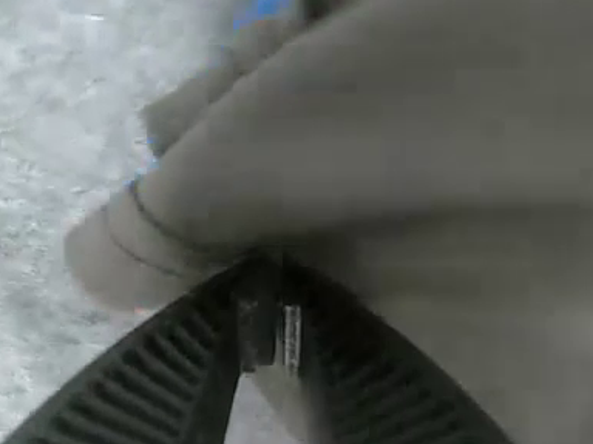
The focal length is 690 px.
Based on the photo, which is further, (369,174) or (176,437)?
(369,174)

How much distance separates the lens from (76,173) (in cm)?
17.1

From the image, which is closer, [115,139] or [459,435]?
[459,435]

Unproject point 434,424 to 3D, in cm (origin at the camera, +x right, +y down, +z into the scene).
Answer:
(1.8, 2.6, 9.2)

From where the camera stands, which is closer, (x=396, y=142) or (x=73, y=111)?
(x=396, y=142)

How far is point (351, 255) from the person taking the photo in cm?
13.2

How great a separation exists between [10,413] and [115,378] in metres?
0.129

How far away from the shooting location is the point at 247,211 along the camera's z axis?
0.416ft

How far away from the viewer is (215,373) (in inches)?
4.16

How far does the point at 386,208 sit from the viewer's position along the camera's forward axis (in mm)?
126

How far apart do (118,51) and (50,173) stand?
0.120ft

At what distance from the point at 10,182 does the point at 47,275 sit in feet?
0.089

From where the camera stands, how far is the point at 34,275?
18.7 cm

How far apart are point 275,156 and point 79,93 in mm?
64

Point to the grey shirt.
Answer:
[507, 153]

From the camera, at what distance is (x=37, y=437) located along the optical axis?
0.090 meters

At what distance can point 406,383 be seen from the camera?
0.099 m

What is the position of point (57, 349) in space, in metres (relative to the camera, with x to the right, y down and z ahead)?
(-0.065, 0.035, 0.197)
